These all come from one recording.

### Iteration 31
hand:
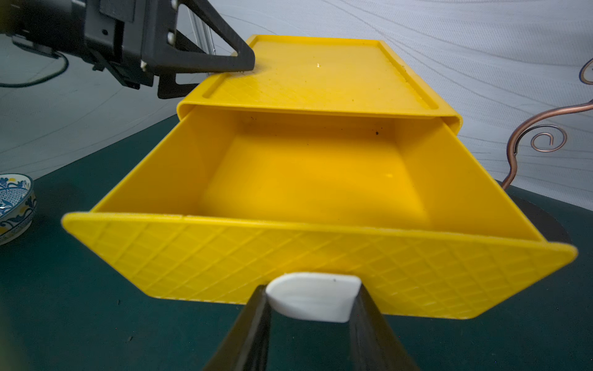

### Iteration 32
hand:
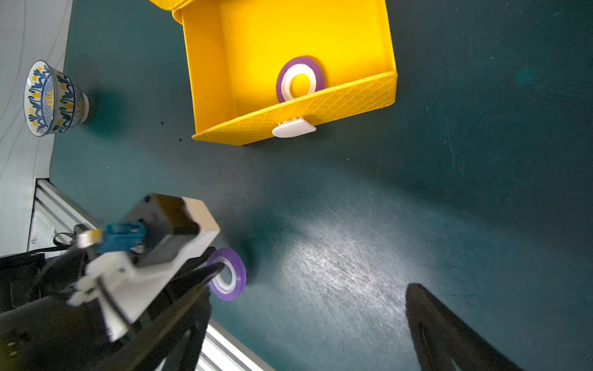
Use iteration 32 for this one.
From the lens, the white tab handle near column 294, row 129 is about 19 centimetres away.
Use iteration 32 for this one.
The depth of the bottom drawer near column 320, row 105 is 17 centimetres.
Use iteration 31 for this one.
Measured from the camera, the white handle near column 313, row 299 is 8 centimetres away.
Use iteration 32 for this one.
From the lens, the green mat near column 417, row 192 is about 19 centimetres away.
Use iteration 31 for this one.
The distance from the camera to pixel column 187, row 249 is 8 centimetres.
